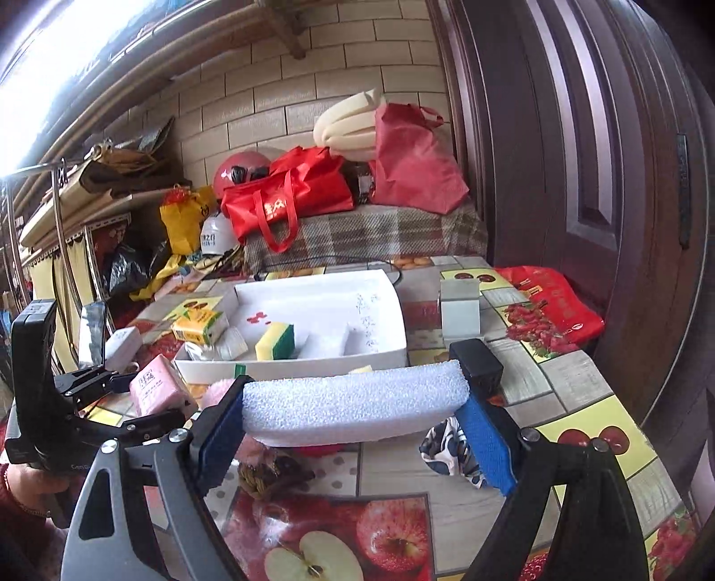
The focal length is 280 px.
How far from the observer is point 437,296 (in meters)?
0.472

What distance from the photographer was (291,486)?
7.26 inches

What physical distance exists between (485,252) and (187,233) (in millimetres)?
1027

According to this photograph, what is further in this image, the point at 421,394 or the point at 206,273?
the point at 206,273

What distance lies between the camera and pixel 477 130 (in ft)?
2.137

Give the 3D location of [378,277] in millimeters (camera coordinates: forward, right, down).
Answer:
(504, 44, -46)

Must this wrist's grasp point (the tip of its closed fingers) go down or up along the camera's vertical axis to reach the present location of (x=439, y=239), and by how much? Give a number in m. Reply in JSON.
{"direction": "up", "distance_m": 0.206}

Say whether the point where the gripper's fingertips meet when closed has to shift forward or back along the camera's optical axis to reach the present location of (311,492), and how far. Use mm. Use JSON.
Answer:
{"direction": "forward", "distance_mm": 51}

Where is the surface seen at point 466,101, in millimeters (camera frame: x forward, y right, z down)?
(632, 346, -624)

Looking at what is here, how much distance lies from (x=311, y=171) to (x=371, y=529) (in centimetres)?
77.1

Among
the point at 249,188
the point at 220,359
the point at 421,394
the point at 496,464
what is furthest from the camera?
the point at 249,188

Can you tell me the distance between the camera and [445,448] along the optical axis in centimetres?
17.4

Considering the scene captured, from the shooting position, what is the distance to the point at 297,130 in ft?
3.045

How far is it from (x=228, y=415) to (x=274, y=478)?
0.462 ft

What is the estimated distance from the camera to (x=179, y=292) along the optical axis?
25.95 inches

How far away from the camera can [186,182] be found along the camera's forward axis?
0.977m

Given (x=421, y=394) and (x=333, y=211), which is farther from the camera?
(x=333, y=211)

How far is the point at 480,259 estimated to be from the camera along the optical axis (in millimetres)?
604

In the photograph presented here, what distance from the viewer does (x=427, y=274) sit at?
56.3 centimetres

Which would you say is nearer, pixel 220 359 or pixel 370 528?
pixel 370 528

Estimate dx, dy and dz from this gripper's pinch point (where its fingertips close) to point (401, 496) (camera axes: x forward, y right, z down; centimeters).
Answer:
(4.2, 3.5, 11.2)

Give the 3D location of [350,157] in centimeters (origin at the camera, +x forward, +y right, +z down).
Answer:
(79.8, -1.3, -46.7)

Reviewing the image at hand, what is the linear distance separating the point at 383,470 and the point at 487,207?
0.758 meters

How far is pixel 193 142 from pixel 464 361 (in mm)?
1347

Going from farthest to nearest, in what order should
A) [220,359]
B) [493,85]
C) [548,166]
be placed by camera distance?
[548,166], [493,85], [220,359]

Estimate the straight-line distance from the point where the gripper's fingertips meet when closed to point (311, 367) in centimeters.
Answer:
17.2
